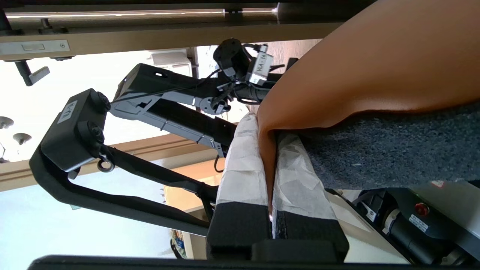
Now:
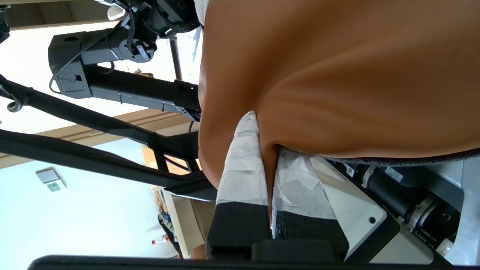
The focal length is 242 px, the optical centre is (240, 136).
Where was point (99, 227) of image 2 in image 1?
[113, 248]
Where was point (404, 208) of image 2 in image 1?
[429, 259]
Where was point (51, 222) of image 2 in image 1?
[68, 241]
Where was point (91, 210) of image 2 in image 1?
[107, 231]
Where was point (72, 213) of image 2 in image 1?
[88, 232]
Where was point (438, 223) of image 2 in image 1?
out of view
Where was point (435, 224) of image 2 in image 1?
out of view
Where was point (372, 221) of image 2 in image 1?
out of view
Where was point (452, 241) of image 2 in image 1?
out of view
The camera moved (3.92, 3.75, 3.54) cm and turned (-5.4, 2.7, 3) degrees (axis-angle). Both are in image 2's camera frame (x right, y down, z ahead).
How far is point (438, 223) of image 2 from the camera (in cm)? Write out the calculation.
In image 1: out of view, so can't triangulate
Depth: about 51.3 cm
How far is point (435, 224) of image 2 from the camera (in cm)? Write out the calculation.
In image 1: out of view, so can't triangulate
Depth: about 51.7 cm
